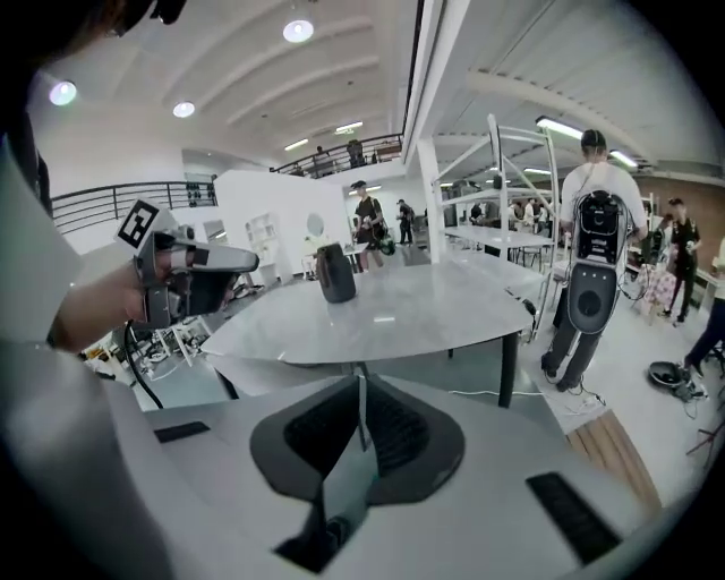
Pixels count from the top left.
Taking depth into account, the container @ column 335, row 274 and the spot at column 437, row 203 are 2.87 m apart.
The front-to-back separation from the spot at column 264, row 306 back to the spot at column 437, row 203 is 1.83 m.
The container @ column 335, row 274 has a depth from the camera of 0.60 m.
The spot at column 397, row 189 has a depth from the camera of 5.54 m.
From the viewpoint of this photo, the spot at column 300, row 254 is 4.38 m away.
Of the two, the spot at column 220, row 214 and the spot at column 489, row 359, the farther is the spot at column 220, row 214.
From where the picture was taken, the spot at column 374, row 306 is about 0.57 m away.
